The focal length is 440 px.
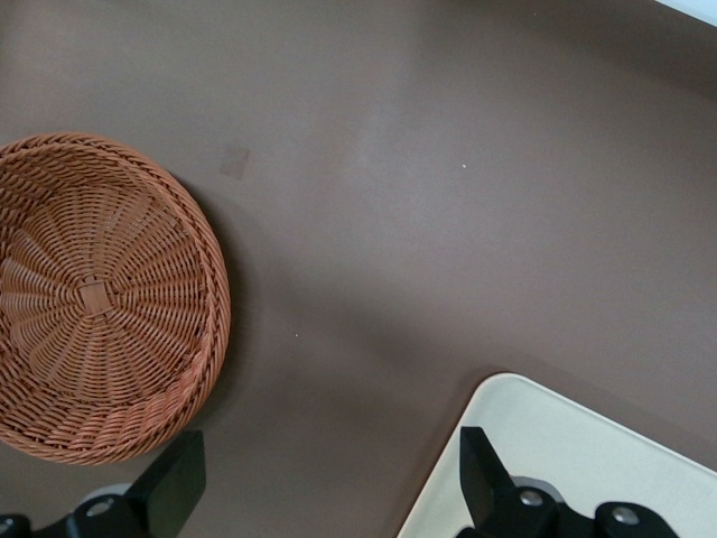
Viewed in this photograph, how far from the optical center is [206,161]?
0.42 metres

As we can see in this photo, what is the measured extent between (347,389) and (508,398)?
151 millimetres

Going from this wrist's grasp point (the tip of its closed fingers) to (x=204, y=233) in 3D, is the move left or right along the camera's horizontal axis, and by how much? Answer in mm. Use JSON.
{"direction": "left", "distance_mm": 119}

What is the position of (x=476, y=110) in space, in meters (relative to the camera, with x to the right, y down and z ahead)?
(0.104, -0.150, 0.392)

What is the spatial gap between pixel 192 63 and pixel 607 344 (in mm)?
470

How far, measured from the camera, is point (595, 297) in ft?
1.29

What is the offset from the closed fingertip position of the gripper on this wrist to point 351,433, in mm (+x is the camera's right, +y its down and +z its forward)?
(2, 101, 259)

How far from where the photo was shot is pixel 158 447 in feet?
1.44

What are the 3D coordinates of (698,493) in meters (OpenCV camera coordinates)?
(0.306, 0.198, 0.394)

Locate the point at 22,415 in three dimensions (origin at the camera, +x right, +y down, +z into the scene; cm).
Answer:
(-32.2, 13.2, 41.0)

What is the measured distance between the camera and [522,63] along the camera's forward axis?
38.6 centimetres

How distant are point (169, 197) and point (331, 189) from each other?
14.0cm

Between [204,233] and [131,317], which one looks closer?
[204,233]

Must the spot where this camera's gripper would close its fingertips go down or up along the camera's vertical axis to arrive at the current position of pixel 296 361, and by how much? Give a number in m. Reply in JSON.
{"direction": "down", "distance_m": 0.031}

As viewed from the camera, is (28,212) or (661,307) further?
(28,212)

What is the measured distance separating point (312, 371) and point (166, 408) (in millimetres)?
136

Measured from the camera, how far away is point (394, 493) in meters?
0.42

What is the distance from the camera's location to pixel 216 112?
1.356 feet

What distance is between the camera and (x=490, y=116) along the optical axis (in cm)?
39.2

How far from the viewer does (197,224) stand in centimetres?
36.2

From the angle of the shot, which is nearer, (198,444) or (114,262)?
(198,444)

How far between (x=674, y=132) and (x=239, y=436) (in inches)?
19.41

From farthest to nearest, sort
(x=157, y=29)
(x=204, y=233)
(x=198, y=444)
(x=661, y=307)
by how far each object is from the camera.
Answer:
(x=157, y=29) > (x=661, y=307) > (x=204, y=233) > (x=198, y=444)

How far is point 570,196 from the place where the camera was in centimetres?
39.0

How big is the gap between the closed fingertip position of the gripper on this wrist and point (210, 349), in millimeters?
236

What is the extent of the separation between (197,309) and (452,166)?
27.3 cm

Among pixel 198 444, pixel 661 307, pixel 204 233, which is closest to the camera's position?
pixel 198 444
